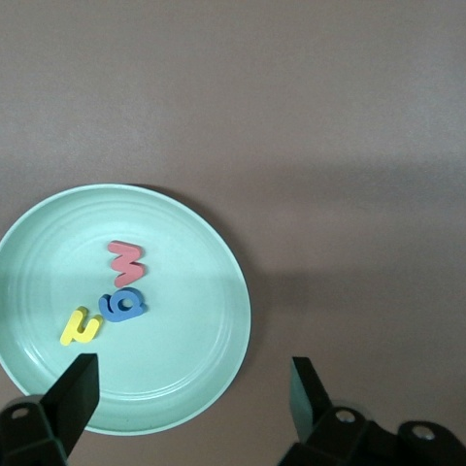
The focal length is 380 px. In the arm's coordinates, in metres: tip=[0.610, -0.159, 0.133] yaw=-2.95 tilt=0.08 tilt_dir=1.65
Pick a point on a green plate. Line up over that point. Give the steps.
Green plate: pixel (197, 290)
Where the gripper would land: (206, 287)
Gap right in the image ≈ -0.008 m
Gap up in the image ≈ -0.003 m
Image right, in the arm's axes = (cos(yaw), sin(yaw)) = (cos(-2.95), sin(-2.95)) = (-0.982, -0.190)
Image up, in the arm's axes = (-sin(yaw), cos(yaw)) = (0.190, -0.982)
Move = gap right × image right + gap up × image up = -0.008 × (-0.982, -0.190) + (-0.003) × (0.190, -0.982) = (0.007, 0.004) m
Goal = tip + move = (0.610, -0.159) + (0.007, 0.004) = (0.617, -0.155) m
Length of the move = √(0.007² + 0.004²) = 0.008 m
Lined up before the move (within 0.02 m)? 0.008 < 0.02, so yes
